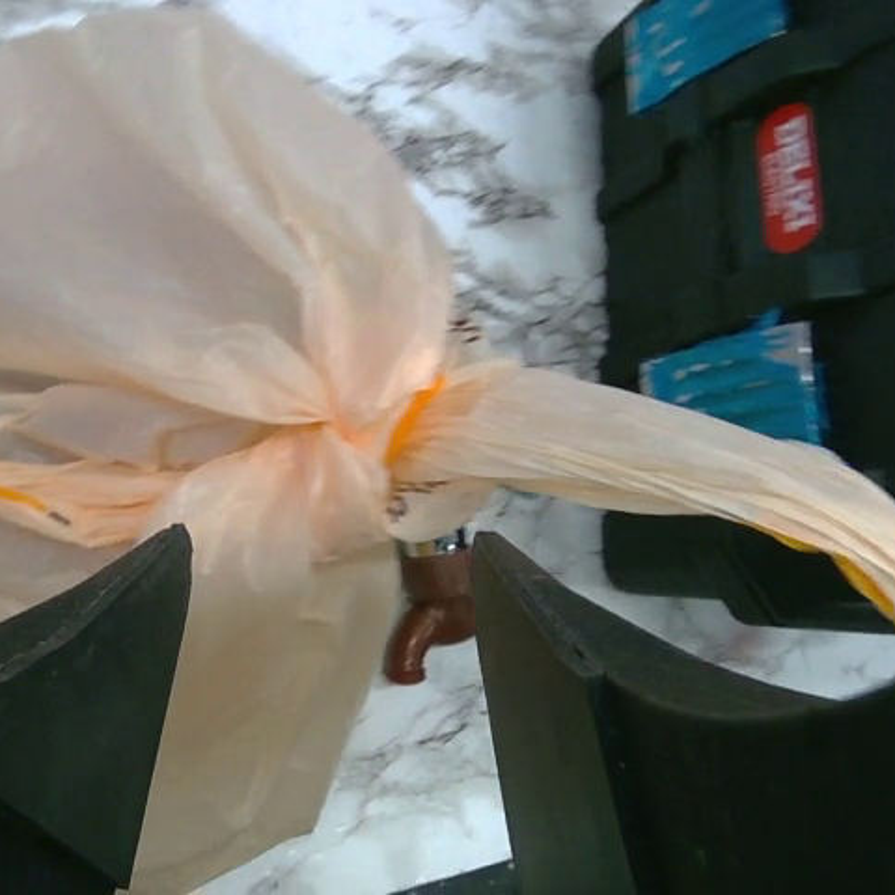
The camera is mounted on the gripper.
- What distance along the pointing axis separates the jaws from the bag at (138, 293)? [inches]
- 3 inches in the pointing direction.
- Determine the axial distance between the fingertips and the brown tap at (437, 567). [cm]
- 10 centimetres forward.
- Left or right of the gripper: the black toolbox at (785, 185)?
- Confirmed: right.
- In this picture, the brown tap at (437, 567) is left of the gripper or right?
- From what I can see, right.
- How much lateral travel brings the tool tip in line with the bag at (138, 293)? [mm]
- My estimate is 52 millimetres to the left.
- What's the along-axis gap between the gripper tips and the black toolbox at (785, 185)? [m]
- 0.25 metres along the approach axis.
